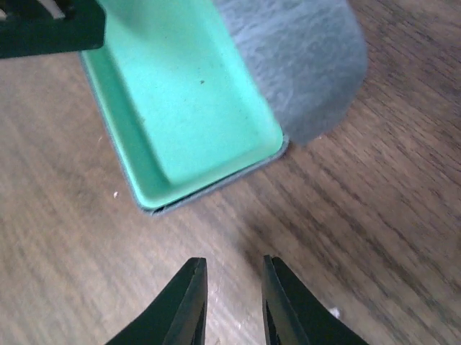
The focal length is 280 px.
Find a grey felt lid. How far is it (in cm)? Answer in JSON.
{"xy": [301, 48], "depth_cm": 4.0}
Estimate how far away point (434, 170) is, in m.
0.108
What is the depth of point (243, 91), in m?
0.124
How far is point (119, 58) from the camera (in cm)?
13.8
